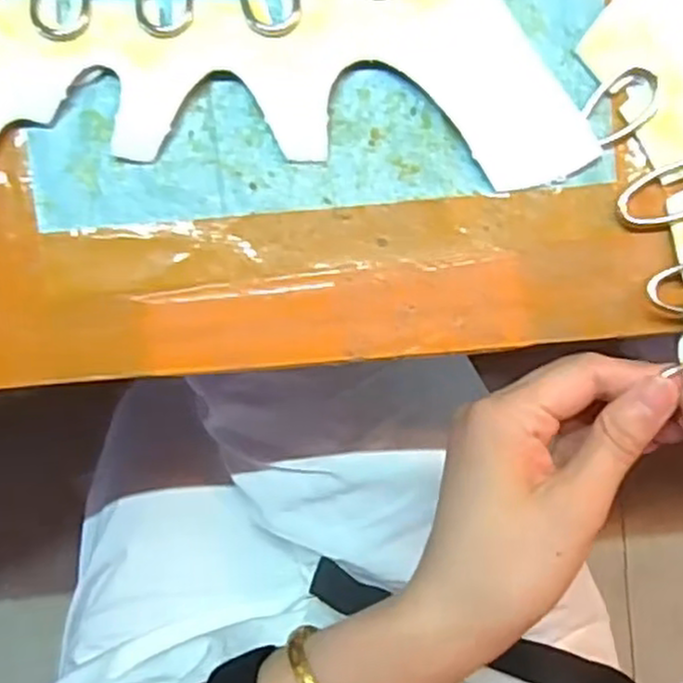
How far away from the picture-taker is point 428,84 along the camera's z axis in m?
0.264

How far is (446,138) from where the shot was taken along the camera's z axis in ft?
0.872

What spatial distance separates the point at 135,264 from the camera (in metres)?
0.274

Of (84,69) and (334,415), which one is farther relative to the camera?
(334,415)

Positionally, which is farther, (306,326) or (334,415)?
(334,415)

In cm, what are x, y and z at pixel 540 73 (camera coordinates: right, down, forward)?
(7.0, -9.0, 25.8)

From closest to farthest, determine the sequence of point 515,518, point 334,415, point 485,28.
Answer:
point 515,518, point 485,28, point 334,415

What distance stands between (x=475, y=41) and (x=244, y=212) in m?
0.099

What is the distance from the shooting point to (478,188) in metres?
0.265

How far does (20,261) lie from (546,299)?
18.5 centimetres

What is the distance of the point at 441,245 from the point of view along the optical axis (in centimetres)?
26.6

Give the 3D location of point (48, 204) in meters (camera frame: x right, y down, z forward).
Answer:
(-0.098, -0.045, 0.278)

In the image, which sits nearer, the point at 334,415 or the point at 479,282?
the point at 479,282

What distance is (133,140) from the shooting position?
0.895 ft

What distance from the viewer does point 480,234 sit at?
0.264 m

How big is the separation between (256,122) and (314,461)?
0.622 ft

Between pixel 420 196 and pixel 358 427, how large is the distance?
0.532ft

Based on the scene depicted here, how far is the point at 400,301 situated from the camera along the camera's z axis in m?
0.266

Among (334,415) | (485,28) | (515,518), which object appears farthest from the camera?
(334,415)

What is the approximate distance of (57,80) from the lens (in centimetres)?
27.3

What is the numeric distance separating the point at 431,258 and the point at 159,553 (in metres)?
0.272

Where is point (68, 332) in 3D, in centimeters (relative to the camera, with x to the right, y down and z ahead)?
(-9.2, -0.1, 27.3)

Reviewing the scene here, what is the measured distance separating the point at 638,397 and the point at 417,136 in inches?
4.74
